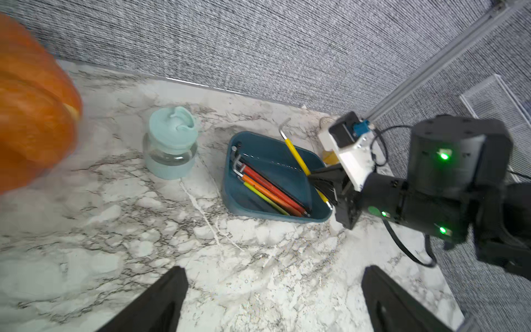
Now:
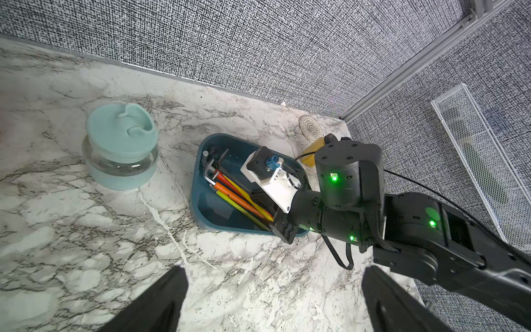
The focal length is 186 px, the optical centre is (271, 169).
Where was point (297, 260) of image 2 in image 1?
[318, 252]
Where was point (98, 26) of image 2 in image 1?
[152, 50]
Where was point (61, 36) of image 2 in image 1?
[125, 60]
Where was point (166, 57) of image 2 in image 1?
[202, 71]
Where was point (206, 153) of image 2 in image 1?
[234, 148]
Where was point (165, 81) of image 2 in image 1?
[200, 91]
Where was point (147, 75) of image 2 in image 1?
[186, 87]
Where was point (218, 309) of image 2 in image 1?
[245, 286]
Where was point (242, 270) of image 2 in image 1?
[266, 255]
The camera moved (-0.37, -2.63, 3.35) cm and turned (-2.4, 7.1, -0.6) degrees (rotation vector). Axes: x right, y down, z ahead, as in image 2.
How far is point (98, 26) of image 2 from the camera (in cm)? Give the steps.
Same point in image 1: (152, 50)
Lens distortion: small, but non-square pixels can throw off triangulation
Estimated depth ~ 31.7 cm
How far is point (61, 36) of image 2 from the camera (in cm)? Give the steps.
Same point in image 1: (125, 60)
Lens distortion: small, but non-square pixels can throw off triangulation
Estimated depth ~ 30.8 cm
